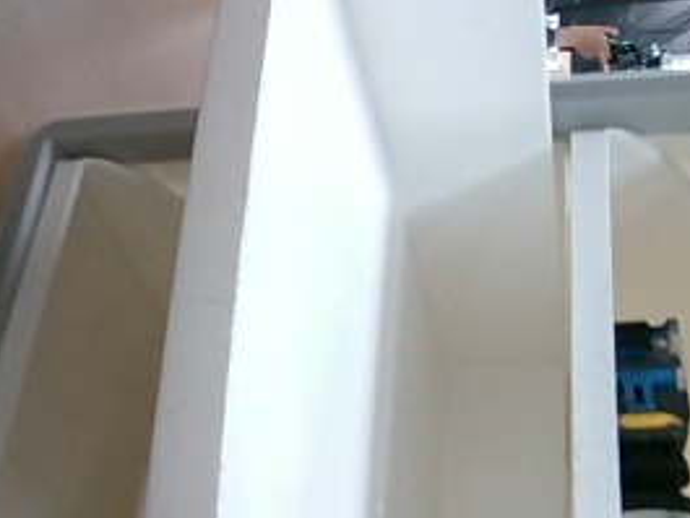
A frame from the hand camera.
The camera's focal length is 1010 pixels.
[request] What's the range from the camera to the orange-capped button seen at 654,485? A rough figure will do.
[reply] 31 cm
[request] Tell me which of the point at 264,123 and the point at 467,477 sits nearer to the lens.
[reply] The point at 264,123
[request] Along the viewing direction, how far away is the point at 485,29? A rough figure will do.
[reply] 32 cm
